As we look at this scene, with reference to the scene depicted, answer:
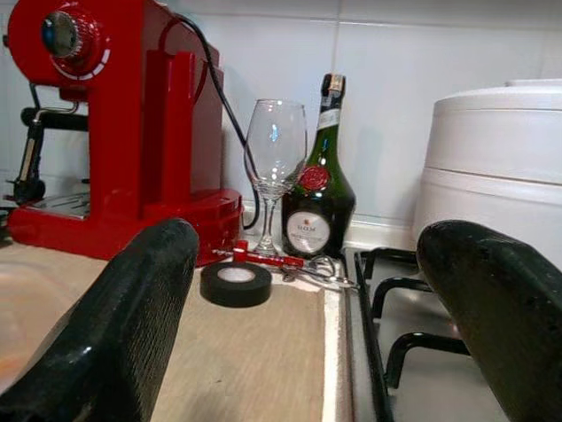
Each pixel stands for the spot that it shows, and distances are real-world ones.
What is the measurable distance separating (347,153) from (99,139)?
340 millimetres

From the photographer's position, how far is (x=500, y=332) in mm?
71

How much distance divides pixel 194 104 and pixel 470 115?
292 millimetres

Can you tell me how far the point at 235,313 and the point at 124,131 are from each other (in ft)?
0.730

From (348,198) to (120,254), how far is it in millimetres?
408

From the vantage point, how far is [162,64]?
0.391 m

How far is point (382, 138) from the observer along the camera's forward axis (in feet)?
1.760

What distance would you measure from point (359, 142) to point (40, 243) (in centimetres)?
44.1

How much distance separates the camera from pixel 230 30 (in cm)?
55.1

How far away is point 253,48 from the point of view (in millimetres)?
549

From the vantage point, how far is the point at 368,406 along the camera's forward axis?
0.200 meters

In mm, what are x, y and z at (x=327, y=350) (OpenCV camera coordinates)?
(35, 105, 270)

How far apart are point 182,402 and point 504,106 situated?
1.087 ft

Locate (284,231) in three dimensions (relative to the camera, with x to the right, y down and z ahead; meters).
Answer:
(0.005, 0.027, 0.469)

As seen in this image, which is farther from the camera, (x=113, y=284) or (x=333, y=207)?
(x=333, y=207)

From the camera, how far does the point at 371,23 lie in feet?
1.699

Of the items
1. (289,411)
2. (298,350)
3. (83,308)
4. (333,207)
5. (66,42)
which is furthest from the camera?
(333,207)

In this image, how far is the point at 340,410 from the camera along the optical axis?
0.682 feet

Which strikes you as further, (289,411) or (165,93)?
(165,93)

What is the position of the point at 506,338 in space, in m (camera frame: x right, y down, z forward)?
(0.044, 0.025, 0.070)

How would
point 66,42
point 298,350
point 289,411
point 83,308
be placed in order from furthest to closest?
point 66,42
point 298,350
point 289,411
point 83,308

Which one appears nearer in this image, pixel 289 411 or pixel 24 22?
pixel 289 411

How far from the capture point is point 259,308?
0.327 m
